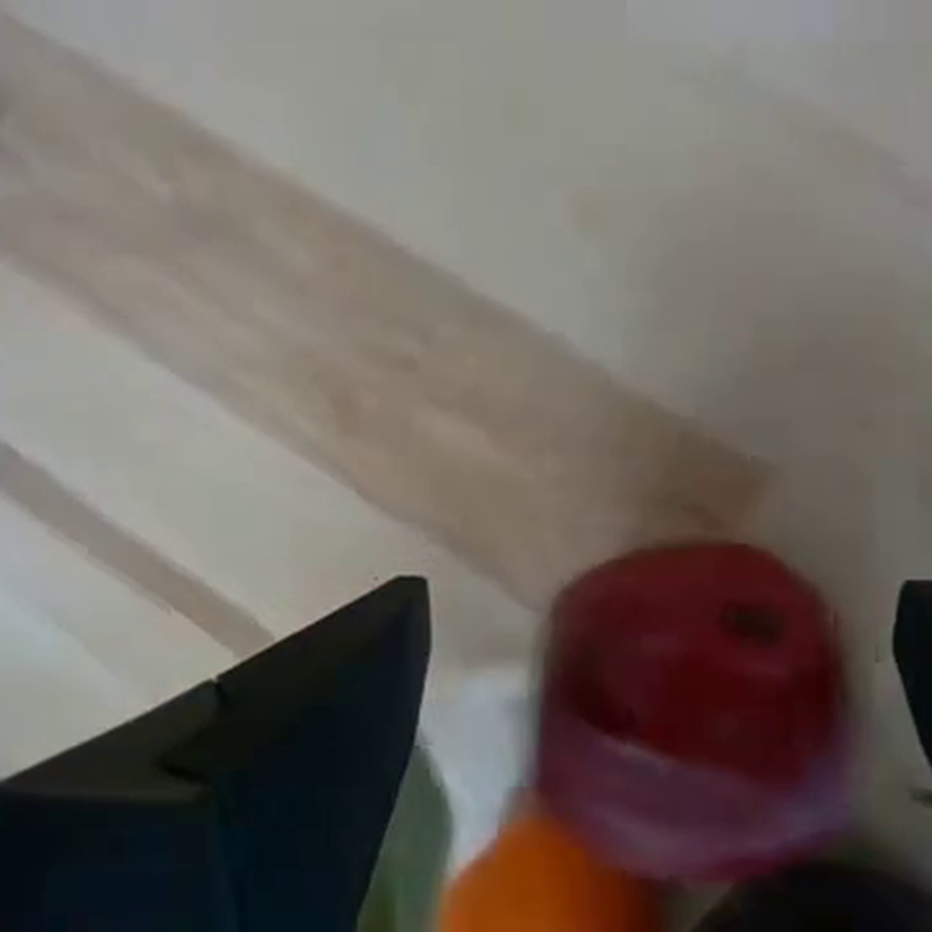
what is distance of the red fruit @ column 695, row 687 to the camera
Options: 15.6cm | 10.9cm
10.9cm
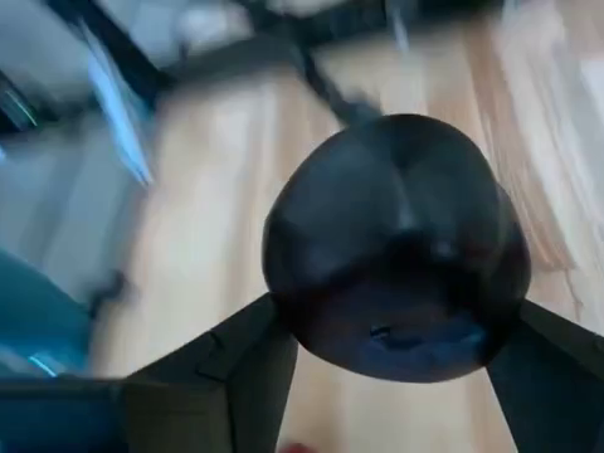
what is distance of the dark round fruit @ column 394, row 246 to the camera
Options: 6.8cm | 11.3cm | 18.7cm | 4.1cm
6.8cm
